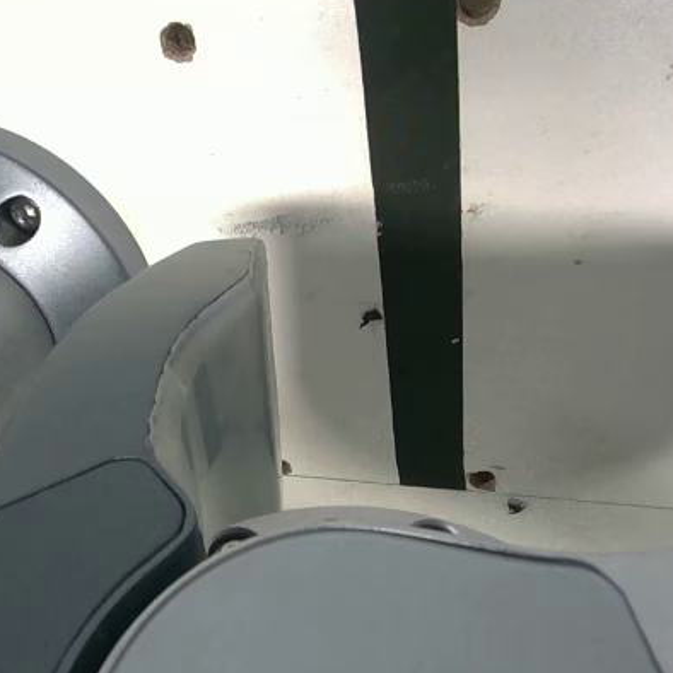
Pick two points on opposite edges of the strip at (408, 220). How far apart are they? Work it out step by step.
True span ≈ 1.9 cm
Edges: (377, 221), (461, 219)
Span in pixels = √((461 − 377)² + (221 − 219)²) = 84 px
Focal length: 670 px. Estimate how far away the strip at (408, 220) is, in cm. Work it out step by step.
Distance = focal length × true span / span in pixels = 670 × 1.9 / 84 = 15.2 cm
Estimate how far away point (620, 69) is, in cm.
13.0
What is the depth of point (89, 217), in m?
0.174
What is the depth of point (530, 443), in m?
0.188
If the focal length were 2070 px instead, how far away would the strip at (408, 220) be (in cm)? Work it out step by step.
Distance = focal length × true span / span in pixels = 2070 × 1.9 / 84 = 46.8 cm
